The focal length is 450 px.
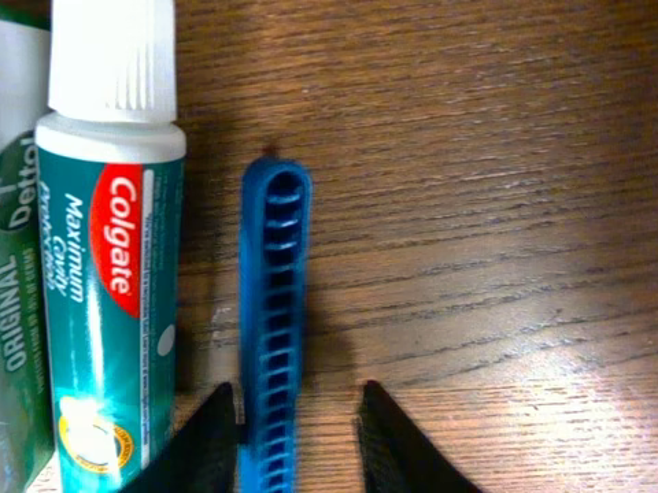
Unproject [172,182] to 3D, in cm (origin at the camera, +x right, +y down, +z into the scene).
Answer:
(-2.5, -1.0, 6.8)

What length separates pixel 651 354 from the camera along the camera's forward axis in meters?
0.104

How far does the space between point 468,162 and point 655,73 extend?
0.036 meters

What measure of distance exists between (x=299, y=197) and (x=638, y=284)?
2.95 inches

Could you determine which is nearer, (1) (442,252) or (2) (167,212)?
(2) (167,212)

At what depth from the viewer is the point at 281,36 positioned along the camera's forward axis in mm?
78

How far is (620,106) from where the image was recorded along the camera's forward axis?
0.085 meters

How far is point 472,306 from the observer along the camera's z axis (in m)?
0.097

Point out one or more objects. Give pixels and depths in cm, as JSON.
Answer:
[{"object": "dark wooden tabletop", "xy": [521, 206], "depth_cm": 9.1}]

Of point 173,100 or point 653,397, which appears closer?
point 173,100

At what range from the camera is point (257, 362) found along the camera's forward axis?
0.295 ft

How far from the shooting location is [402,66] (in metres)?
0.081

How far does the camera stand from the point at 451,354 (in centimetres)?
10.1

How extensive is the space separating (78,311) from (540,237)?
0.087 metres

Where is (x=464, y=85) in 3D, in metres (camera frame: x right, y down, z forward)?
(0.024, -0.029, 0.082)

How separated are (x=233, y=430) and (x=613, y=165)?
3.56 inches

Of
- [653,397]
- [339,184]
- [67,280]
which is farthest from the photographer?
[653,397]

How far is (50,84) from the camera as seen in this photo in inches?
2.45
